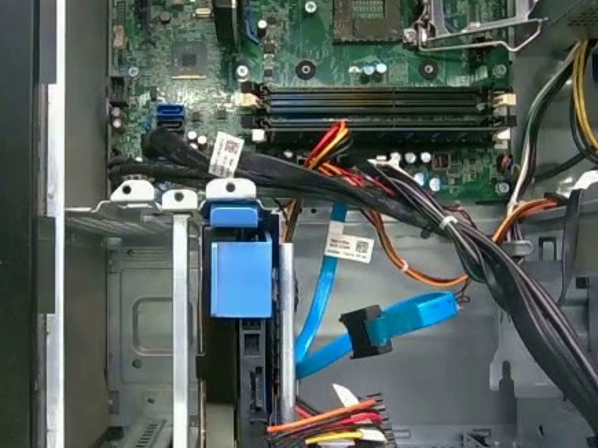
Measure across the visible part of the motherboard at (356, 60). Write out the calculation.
True span ≈ 24.5 cm
Edge pixels: (110, 60), (510, 60)
Span in the image = 510 - 110 = 400 px
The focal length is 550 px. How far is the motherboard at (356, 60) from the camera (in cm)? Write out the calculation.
Depth = focal length * true span / span in the image = 550 * 24.5 / 400 = 33.7 cm
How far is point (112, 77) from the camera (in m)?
0.32
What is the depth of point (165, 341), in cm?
34.4
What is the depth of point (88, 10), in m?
0.29
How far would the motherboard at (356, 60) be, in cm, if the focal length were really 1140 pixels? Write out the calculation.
Depth = focal length * true span / span in the image = 1140 * 24.5 / 400 = 69.8 cm
